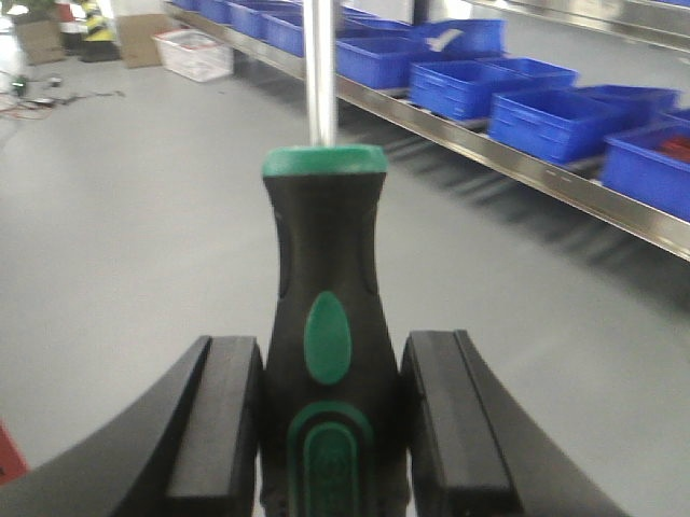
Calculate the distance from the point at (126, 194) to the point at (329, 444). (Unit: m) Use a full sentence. The Euclidean distance from the point at (126, 194) to the point at (329, 444) measures 2.40 m.
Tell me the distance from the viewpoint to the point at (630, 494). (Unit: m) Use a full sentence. The camera is separated from the point at (630, 494) by 1.22 m.
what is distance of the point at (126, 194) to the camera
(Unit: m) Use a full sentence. The camera sees the point at (126, 194) at a depth of 2.32 m.
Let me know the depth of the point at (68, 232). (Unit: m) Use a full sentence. The photo places the point at (68, 232) at a depth of 2.08 m.
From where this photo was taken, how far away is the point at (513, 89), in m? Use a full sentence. The point at (513, 89) appears at a camera distance of 2.22 m.
